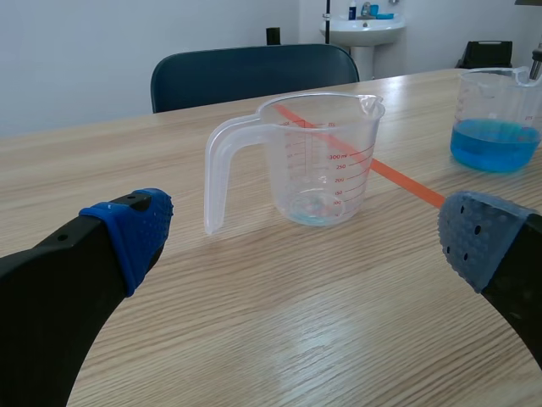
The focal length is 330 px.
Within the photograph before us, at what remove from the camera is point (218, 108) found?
579 millimetres

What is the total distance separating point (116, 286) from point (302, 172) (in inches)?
6.58

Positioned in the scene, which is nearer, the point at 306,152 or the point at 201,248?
the point at 306,152

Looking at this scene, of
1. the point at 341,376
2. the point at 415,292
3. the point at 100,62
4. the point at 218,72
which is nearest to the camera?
the point at 341,376

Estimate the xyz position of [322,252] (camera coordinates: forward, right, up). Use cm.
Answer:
(24.5, 3.5, -3.1)

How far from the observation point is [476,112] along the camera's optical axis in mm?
312

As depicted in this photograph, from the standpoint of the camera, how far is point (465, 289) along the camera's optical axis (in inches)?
8.17

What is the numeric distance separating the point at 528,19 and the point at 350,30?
3.438ft

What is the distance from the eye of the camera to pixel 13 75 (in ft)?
3.702

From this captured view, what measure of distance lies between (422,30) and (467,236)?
2505 millimetres

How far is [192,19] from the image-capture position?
1524mm

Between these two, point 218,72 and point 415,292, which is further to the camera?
point 218,72

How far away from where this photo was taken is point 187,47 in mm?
1555

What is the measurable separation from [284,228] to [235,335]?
10.6 cm

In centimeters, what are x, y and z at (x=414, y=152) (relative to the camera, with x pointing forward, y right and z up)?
(38.9, 16.5, 6.7)

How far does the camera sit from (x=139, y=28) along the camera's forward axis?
53.57 inches

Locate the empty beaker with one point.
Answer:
[317, 158]

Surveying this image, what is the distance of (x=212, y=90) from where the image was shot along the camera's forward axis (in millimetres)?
665
